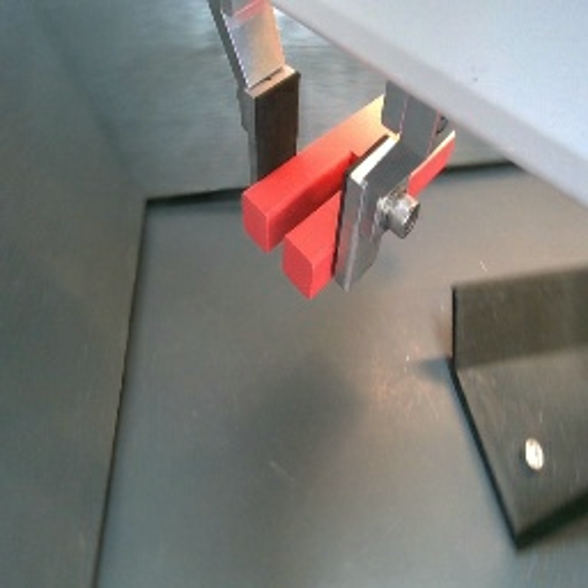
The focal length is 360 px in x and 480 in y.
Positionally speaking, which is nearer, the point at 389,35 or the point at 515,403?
the point at 389,35

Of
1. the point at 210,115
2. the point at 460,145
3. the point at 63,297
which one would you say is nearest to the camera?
the point at 63,297

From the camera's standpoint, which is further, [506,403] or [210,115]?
[210,115]

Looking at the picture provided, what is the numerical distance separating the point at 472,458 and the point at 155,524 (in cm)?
17.6

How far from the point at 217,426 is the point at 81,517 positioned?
0.242 feet

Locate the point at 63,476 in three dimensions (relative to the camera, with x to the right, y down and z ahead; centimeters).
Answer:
(-10.8, 6.5, 17.2)

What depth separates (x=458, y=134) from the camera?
1.049 feet

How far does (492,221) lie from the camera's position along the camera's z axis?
0.299 metres

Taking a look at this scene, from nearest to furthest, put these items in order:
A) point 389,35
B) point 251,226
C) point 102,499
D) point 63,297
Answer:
point 389,35, point 251,226, point 102,499, point 63,297

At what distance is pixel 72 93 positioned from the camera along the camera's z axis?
0.271 meters

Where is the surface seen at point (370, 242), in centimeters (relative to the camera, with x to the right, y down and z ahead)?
(2.8, -1.4, 12.1)

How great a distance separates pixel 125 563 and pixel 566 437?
244 millimetres

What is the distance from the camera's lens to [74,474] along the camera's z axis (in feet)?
0.578

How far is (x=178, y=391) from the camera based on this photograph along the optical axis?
22.1cm

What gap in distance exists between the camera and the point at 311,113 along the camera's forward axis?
0.987 ft

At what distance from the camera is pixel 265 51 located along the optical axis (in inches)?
4.98

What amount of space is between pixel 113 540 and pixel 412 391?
178 millimetres

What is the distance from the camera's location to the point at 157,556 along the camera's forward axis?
0.585 ft

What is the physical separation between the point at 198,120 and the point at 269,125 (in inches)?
7.07

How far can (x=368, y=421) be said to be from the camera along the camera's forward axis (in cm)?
21.4

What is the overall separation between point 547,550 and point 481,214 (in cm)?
19.5

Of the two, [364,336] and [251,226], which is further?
[364,336]

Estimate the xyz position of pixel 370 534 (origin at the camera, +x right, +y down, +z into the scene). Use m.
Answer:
(0.043, 0.092, 0.184)
